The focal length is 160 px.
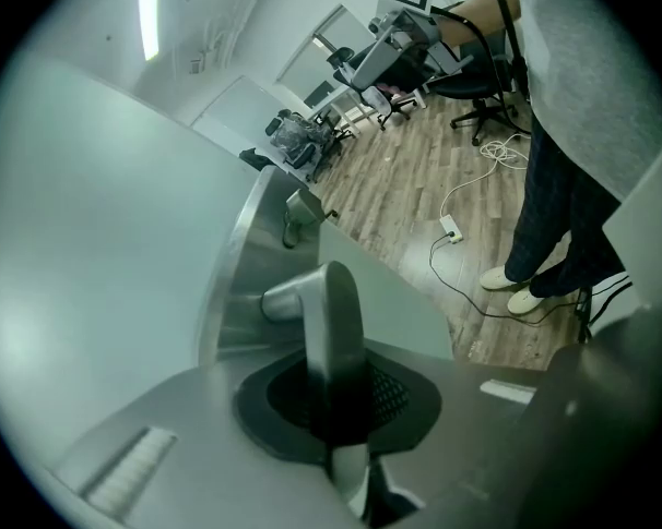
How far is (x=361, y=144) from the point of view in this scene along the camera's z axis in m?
1.977

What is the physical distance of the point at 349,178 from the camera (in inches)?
72.94

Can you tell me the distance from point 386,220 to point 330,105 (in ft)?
7.600

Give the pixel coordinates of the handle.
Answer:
(331, 321)

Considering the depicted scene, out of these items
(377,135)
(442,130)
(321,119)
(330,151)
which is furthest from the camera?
(330,151)

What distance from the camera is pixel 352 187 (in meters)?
1.744

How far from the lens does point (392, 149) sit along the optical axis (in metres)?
1.474

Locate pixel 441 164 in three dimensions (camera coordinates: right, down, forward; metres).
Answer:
(0.882, -0.791, 1.015)

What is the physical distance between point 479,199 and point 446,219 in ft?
0.870

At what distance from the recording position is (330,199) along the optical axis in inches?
78.16

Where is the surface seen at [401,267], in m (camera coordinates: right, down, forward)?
(0.463, 0.024, 1.026)

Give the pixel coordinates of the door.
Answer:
(83,265)

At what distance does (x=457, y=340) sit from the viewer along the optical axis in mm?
664

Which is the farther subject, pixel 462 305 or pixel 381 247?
pixel 381 247

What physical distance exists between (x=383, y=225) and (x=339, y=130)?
2202mm

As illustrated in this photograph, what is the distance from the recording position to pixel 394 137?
1523 mm

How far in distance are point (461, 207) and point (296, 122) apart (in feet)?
7.980

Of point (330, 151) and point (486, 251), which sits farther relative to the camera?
point (330, 151)

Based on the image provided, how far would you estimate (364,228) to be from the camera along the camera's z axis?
1.388m
